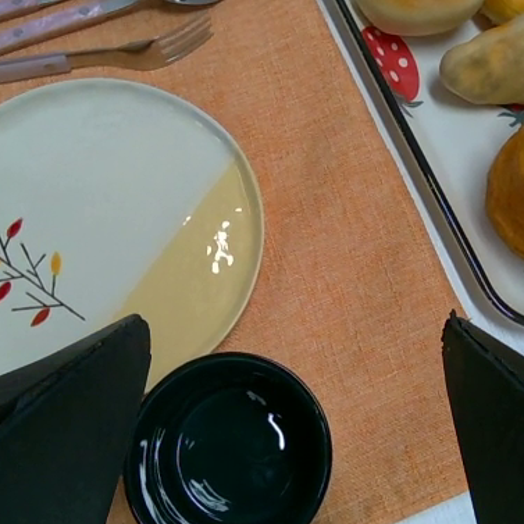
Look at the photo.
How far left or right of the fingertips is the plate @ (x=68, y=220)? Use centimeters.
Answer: 14.8cm left.
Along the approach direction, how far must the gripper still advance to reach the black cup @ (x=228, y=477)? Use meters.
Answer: 0.017m.
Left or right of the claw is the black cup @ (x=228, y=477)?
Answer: Left.
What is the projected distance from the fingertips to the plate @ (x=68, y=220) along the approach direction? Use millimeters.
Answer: 150mm.
